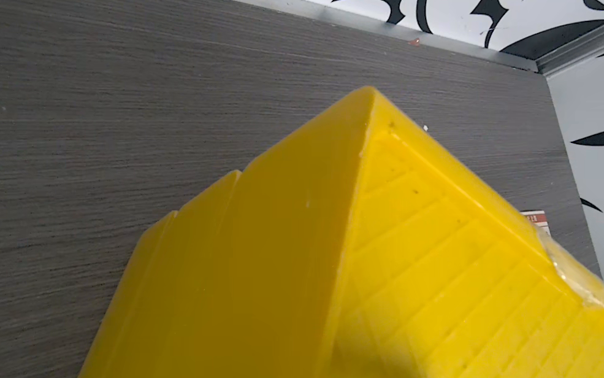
Tell me the distance between the camera and pixel (28, 16).
Options: 973 mm | 641 mm | 278 mm | 422 mm
278 mm
From the camera, how far is pixel (600, 252)?
Options: 1361 mm | 771 mm | 437 mm
771 mm
Between pixel (28, 16) and pixel (390, 41), how far is it?
Options: 693 mm | 379 mm
379 mm
Estimate the camera's range to pixel (81, 30).
Options: 168 mm | 521 mm | 295 mm | 95 mm
295 mm
